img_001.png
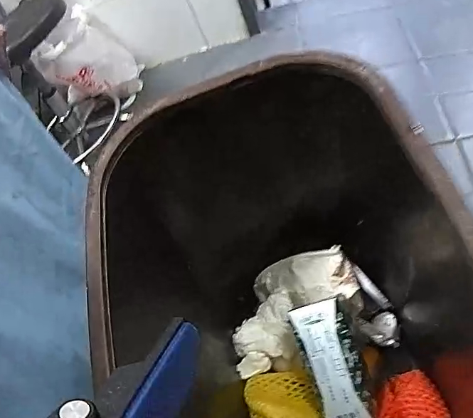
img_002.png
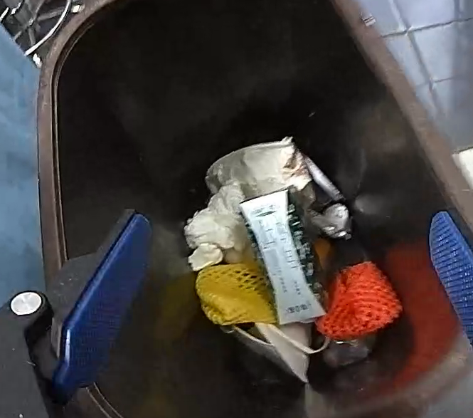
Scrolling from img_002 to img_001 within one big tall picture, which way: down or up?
up
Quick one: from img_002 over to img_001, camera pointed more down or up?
up
